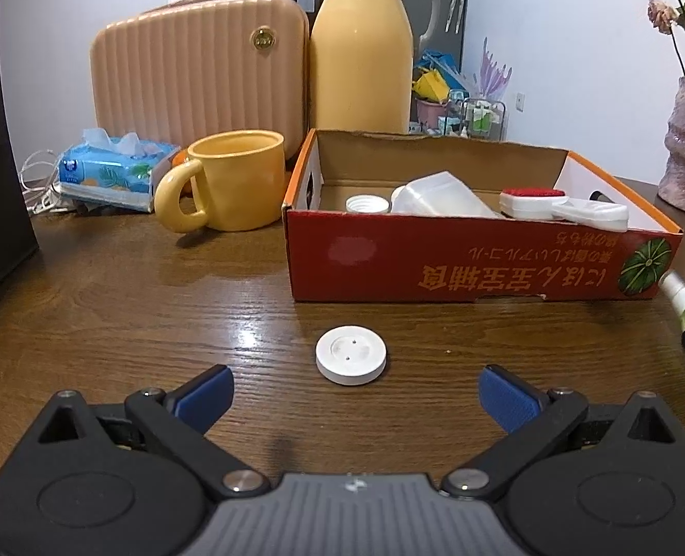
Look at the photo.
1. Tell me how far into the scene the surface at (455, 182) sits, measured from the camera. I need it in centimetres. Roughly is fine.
I'd say 29 centimetres.
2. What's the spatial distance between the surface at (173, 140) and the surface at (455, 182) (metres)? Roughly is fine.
Around 0.37 metres.
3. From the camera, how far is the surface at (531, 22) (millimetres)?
1380 millimetres from the camera.
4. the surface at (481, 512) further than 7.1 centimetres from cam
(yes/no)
No.
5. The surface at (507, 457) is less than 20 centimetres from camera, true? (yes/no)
Yes.
